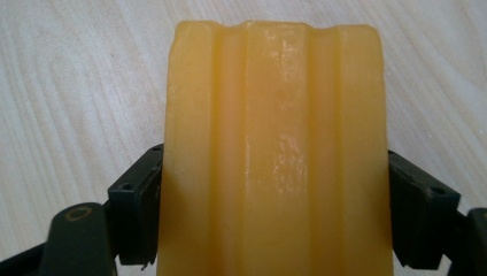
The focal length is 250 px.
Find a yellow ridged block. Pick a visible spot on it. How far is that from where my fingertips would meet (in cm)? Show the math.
Where the fingertips would meet: at (262, 152), depth ≈ 11.2 cm
Yellow ridged block: at (275, 199), depth ≈ 7.4 cm
Forward = object depth - fingertip depth = 7.4 - 11.2 = -3.8 cm
Right of the fingertips ≈ 0.1 cm
Down from the fingertips ≈ 1.2 cm
Straight-line distance = sqrt(forward^2 + right^2 + down^2) = sqrt((-3.8)^2 + 0.1^2 + 1.2^2) = 4.0 cm
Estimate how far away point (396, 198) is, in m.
0.073
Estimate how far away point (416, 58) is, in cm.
11.2
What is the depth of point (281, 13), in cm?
11.5
